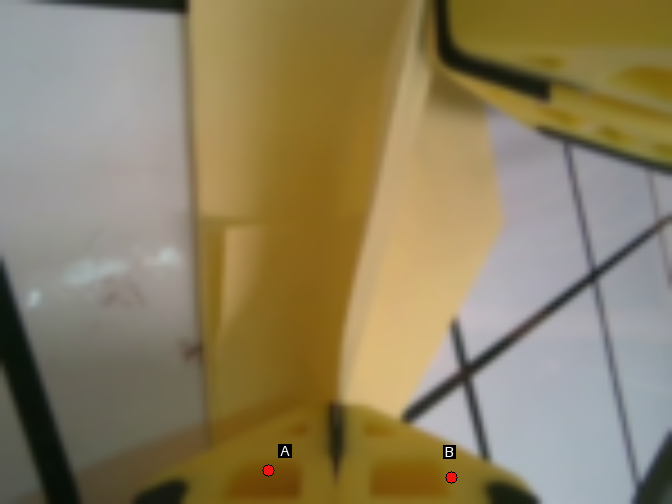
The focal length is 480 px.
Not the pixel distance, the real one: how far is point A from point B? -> around 26 mm
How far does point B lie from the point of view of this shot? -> around 65 mm
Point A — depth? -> around 70 mm
